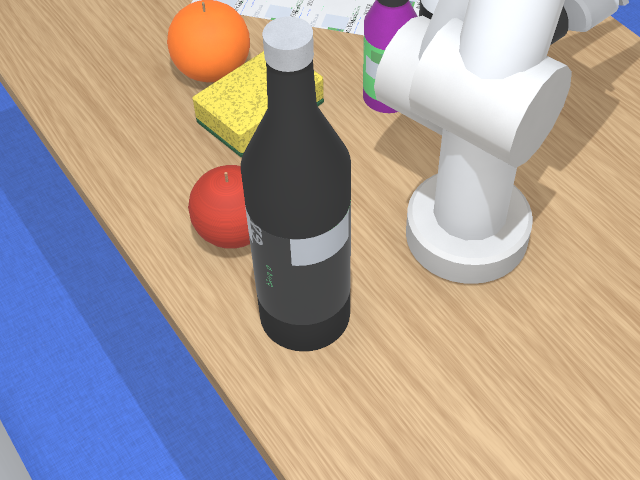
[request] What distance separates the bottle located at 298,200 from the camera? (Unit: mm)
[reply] 636
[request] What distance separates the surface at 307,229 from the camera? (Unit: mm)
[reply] 659
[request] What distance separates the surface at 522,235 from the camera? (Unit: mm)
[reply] 809
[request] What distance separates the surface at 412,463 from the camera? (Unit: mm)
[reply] 724
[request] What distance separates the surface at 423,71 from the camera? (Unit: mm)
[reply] 696
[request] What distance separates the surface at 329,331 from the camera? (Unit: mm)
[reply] 773
